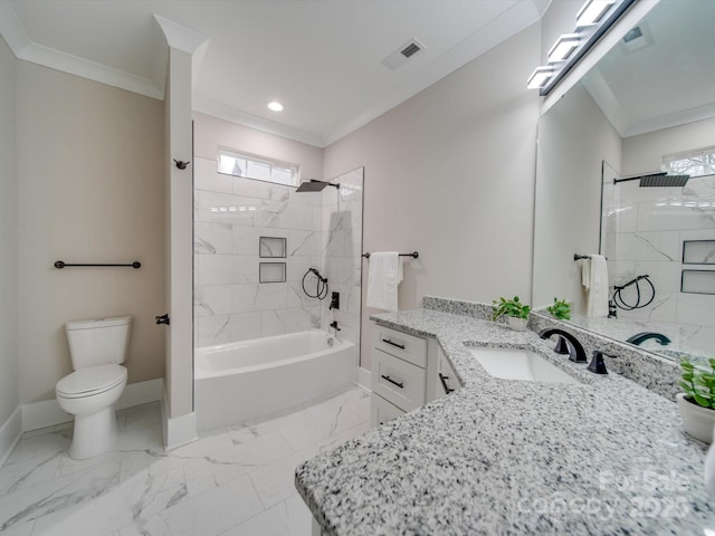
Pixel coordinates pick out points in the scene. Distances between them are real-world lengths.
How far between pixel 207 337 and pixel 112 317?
29.2 inches

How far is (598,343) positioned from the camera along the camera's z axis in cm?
106

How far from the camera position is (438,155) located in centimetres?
209

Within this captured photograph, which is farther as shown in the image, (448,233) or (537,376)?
(448,233)

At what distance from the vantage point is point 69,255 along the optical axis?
6.68ft

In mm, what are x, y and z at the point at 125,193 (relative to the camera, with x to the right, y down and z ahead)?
(-1912, -613, 2225)

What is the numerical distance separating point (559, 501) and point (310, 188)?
2.80m

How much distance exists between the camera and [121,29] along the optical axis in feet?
5.69

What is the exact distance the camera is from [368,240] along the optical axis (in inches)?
106

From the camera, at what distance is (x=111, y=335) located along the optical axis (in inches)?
81.6

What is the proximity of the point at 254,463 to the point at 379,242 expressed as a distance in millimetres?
1917

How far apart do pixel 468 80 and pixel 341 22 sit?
3.05 feet

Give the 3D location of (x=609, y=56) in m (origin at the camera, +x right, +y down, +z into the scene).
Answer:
(1.01, -0.85, 1.08)

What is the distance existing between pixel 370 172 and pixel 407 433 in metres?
2.46

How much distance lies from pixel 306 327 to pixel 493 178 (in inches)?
98.5

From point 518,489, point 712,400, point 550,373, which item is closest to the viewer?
point 518,489

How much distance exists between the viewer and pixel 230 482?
1.52 meters

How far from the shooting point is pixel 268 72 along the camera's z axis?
2.11m

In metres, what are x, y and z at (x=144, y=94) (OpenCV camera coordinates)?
(-1.79, -1.46, 2.27)

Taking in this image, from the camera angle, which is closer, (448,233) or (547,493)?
(547,493)

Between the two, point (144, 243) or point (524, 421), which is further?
point (144, 243)

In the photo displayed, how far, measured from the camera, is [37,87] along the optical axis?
1904 millimetres

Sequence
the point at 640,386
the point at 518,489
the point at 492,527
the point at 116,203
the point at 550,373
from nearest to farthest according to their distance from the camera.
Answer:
the point at 492,527 < the point at 518,489 < the point at 640,386 < the point at 550,373 < the point at 116,203
